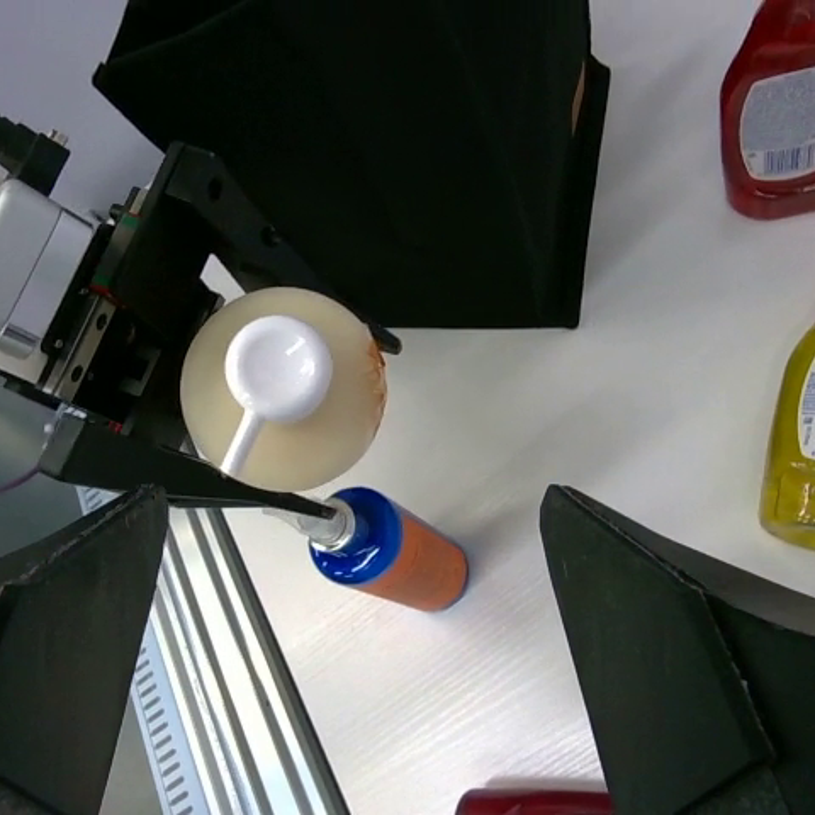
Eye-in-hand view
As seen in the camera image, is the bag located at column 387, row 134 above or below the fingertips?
Above.

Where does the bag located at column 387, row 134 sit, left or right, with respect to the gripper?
Right.

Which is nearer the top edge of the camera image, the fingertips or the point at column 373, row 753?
The fingertips.

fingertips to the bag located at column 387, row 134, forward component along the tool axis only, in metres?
0.262 meters.

